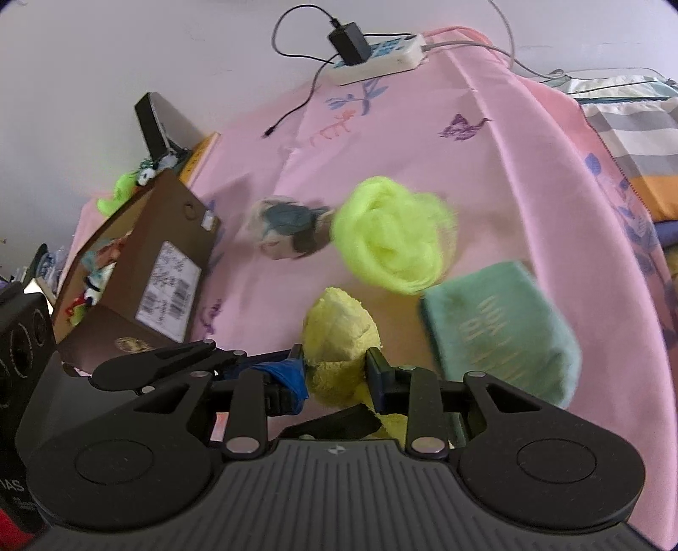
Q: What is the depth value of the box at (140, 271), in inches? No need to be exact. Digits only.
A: 11
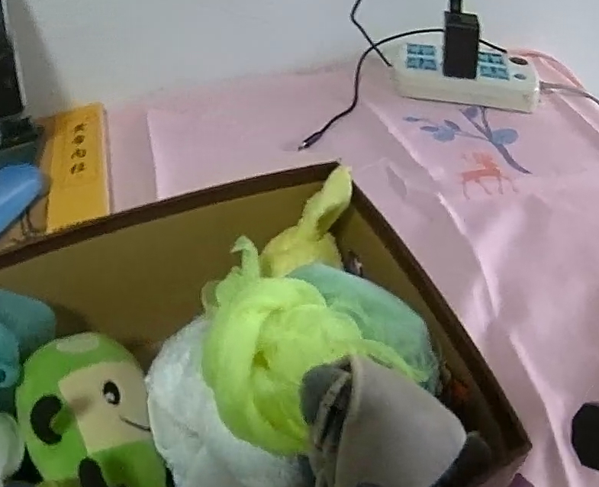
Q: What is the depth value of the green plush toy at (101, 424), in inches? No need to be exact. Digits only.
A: 10
